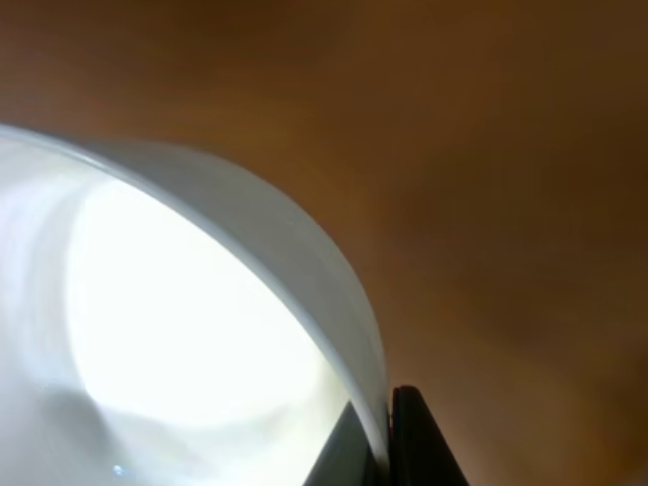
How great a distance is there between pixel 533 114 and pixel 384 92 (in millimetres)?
74

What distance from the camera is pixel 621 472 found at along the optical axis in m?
0.261

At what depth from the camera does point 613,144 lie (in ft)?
0.787

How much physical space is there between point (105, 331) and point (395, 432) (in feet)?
0.323

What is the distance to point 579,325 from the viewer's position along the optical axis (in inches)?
9.91

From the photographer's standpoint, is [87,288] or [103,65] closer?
[87,288]

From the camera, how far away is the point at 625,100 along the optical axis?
0.237 meters

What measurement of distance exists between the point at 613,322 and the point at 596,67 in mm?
130

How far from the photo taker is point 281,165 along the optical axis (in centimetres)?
24.3

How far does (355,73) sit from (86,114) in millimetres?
121

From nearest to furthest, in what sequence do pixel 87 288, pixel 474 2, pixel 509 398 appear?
pixel 87 288
pixel 474 2
pixel 509 398

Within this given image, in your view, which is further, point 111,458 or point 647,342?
point 647,342

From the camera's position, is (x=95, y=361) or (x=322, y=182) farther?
(x=322, y=182)

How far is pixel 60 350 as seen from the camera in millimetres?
148

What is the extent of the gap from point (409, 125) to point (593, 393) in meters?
0.170

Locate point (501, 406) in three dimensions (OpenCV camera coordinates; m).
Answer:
(0.092, 0.084, 0.257)

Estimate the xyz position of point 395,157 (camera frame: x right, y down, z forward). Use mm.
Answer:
(34, -41, 242)

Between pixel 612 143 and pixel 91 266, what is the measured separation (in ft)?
0.764

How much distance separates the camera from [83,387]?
0.150m

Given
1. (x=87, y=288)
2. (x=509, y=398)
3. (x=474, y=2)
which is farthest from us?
(x=509, y=398)

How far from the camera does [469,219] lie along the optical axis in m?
0.246

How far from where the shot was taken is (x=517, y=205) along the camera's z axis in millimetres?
244

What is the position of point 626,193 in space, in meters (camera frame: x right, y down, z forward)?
(0.154, -0.025, 0.243)
